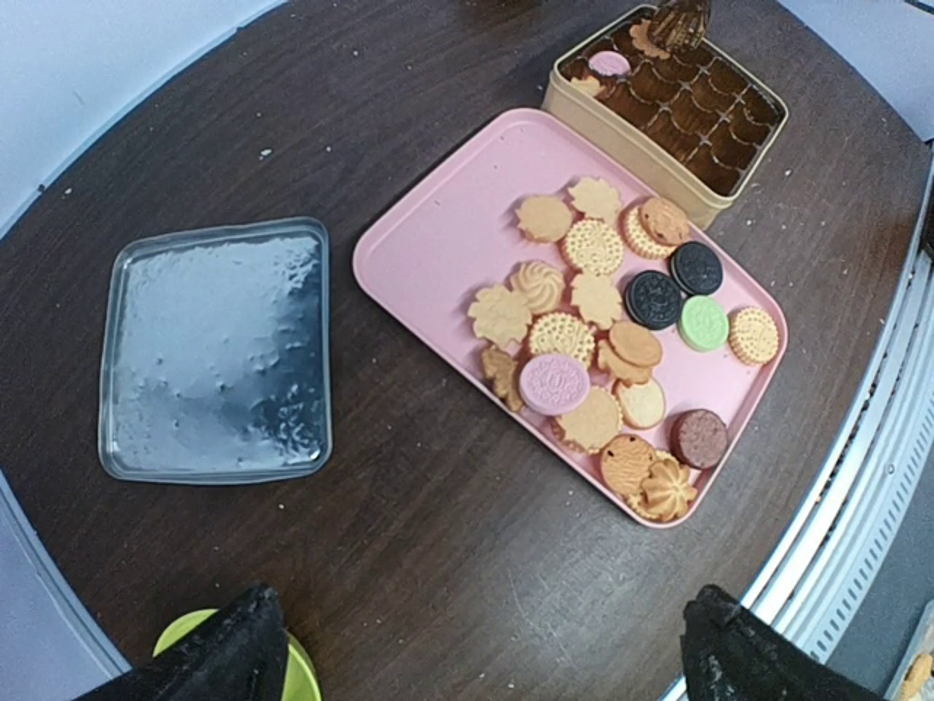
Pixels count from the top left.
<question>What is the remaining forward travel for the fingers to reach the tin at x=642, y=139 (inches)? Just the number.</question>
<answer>12.4</answer>
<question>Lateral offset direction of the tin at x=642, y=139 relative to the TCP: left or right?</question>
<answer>right</answer>
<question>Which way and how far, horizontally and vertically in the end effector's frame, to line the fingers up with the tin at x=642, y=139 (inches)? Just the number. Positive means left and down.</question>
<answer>[-4.8, -4.2]</answer>
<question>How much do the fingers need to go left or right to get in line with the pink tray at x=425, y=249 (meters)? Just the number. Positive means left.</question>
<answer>0.044</answer>
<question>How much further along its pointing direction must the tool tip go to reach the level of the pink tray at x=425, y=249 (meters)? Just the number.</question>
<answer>0.291</answer>
